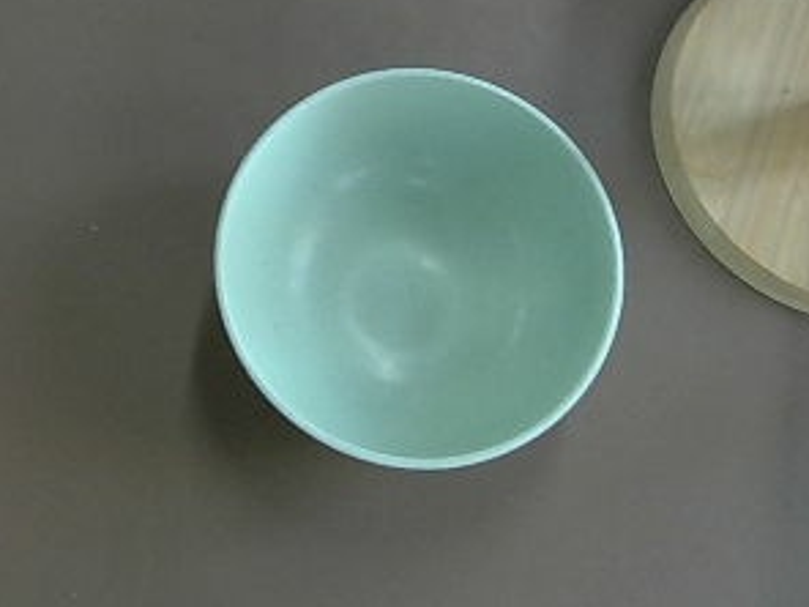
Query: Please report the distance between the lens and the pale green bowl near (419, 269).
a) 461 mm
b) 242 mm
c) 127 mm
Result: a
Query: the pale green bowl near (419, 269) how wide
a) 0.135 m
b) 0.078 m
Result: a
